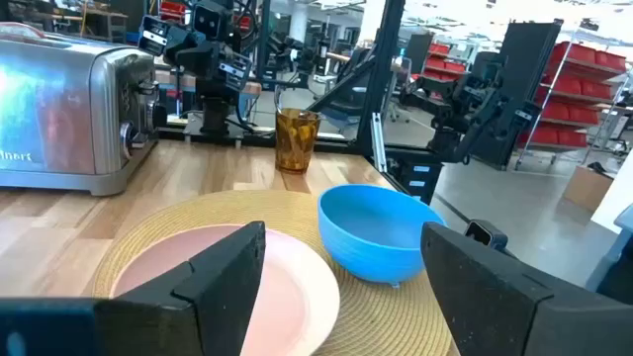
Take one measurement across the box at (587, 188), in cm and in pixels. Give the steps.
Real size: about 35.4 cm
Edge pixels: (579, 205), (595, 173)
Size in pixels = sqrt((595 - 579)^2 + (205 - 173)^2) = 36 px
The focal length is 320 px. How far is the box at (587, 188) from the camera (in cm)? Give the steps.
Depth = focal length * real size / size in pixels = 320 * 35.4 / 36 = 314.7 cm
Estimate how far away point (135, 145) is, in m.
0.464
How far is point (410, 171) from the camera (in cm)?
86.9
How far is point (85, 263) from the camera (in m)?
0.326
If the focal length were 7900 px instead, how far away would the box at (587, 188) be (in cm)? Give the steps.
Depth = focal length * real size / size in pixels = 7900 * 35.4 / 36 = 7768.3 cm
